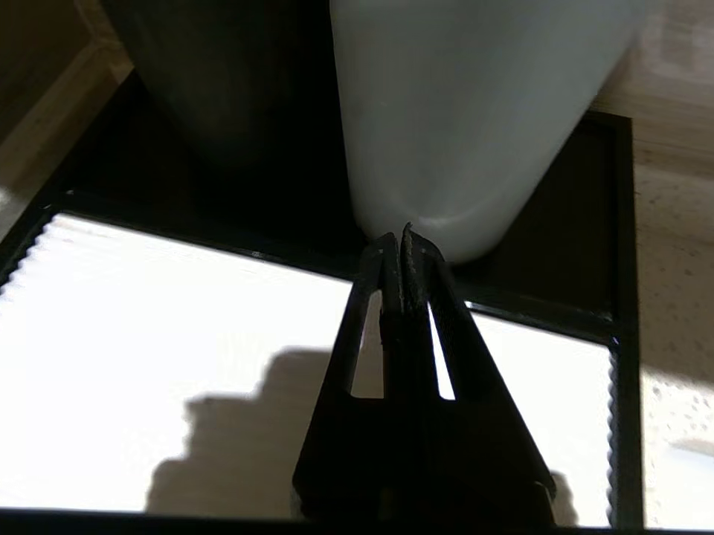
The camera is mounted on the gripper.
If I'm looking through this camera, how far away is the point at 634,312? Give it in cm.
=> Somewhere near 22.5 centimetres.
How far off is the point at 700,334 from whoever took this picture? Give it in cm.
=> The depth is 22.6 centimetres.
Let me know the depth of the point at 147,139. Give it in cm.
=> Maybe 25.6 centimetres.
